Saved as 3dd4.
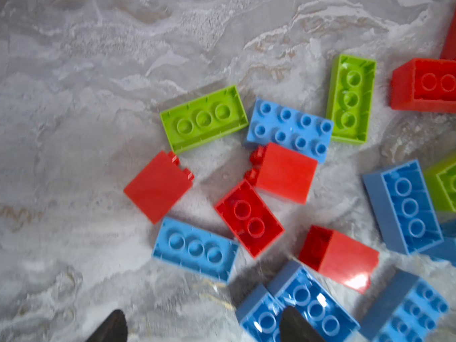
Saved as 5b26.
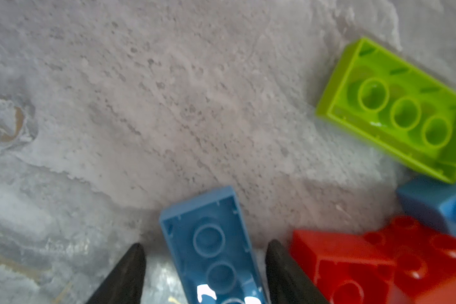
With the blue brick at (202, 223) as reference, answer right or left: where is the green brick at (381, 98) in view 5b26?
Right.
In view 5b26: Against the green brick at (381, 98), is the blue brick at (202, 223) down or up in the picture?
Down.
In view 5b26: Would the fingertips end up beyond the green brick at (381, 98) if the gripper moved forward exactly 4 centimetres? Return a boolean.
True
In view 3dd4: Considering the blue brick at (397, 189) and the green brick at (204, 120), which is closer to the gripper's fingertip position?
The green brick.
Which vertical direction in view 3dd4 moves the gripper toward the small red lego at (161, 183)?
Up.
